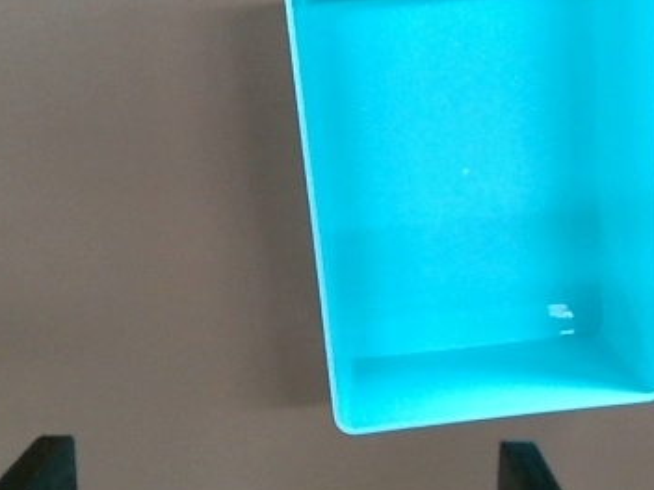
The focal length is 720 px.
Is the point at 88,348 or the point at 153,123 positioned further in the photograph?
the point at 88,348

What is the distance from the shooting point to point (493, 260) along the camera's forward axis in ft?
1.955

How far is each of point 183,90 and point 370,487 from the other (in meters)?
0.379

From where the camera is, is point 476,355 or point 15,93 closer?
point 15,93

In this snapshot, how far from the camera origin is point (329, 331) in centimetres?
50.0

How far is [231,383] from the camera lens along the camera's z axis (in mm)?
622

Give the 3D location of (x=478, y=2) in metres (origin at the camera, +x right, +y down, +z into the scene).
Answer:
(0.116, -0.186, 0.536)

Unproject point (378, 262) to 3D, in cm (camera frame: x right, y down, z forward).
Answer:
(4.2, 1.4, 59.5)

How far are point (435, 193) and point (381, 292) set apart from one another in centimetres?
9.4

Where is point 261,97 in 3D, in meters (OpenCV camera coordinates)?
(-0.051, -0.116, 0.556)

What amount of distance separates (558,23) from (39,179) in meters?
0.425

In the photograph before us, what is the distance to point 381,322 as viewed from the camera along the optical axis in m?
0.610

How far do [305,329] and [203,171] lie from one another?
6.15 inches

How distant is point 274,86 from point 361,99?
69 millimetres

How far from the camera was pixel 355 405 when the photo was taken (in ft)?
1.808

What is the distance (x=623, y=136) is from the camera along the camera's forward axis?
1.718 ft

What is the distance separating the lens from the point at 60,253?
589 mm

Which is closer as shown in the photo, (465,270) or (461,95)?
(461,95)

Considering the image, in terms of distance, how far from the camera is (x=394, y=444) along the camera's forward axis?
0.639 metres

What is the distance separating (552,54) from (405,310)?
239mm

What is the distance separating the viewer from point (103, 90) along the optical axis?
0.553 metres
